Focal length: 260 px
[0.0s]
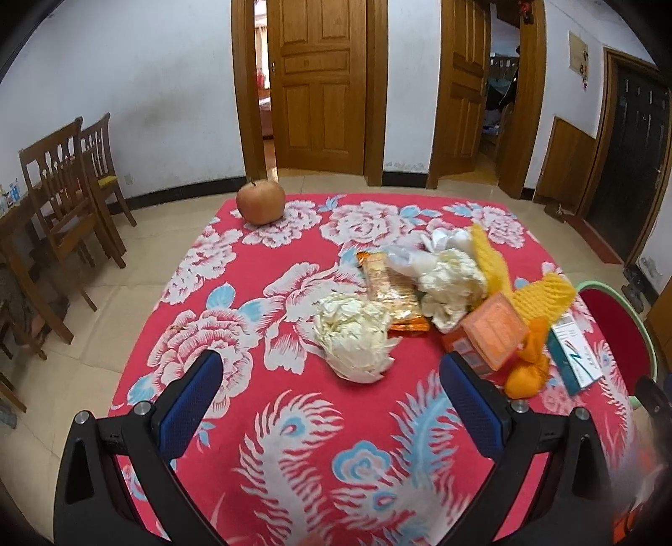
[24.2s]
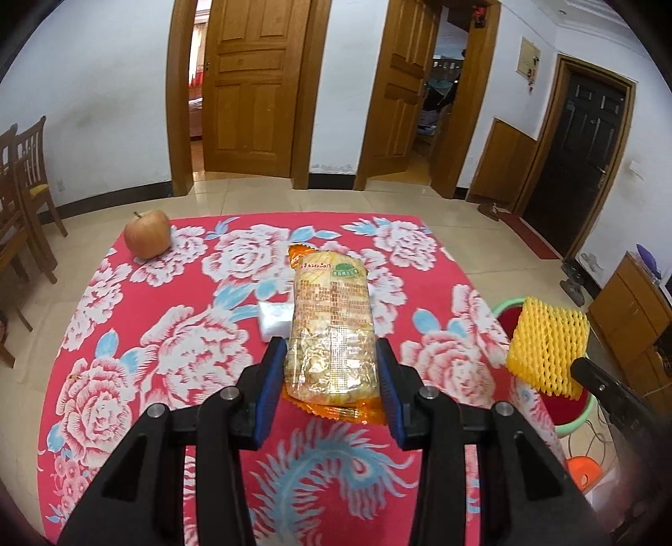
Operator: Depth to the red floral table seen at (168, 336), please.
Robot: Depth: 0.216 metres.
